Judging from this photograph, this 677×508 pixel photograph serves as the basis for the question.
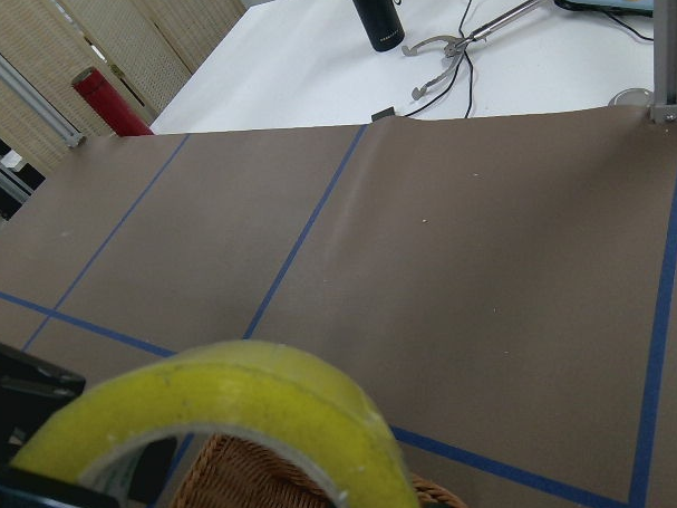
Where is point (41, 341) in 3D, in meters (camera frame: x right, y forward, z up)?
(-0.447, 0.777, -0.131)

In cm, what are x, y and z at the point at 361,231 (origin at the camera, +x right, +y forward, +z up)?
(2.8, 61.6, 2.7)

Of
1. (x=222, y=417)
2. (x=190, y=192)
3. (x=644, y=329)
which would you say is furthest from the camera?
(x=190, y=192)

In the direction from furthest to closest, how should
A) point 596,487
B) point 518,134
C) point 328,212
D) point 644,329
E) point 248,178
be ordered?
point 248,178
point 328,212
point 518,134
point 644,329
point 596,487

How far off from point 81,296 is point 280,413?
2.525 feet

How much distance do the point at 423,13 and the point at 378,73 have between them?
197mm

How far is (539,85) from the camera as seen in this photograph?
792 millimetres

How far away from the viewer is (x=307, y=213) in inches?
26.82

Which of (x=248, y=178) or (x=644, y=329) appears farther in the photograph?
(x=248, y=178)

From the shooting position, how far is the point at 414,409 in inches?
17.77

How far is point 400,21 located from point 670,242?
33.20 inches

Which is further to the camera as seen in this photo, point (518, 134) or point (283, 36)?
point (283, 36)

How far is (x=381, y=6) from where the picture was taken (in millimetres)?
1031

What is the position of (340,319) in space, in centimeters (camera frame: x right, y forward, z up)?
(0.2, 54.9, -7.0)

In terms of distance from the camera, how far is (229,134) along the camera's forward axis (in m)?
0.913

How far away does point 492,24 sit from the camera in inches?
36.49

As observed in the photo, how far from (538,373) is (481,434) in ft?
0.226

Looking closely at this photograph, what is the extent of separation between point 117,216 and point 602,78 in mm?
813

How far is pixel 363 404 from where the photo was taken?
0.495 ft

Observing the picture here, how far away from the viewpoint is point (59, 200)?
1.064 meters

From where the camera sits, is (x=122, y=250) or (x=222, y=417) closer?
(x=222, y=417)

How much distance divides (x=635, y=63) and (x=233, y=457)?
0.742m

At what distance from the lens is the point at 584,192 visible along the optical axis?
509mm
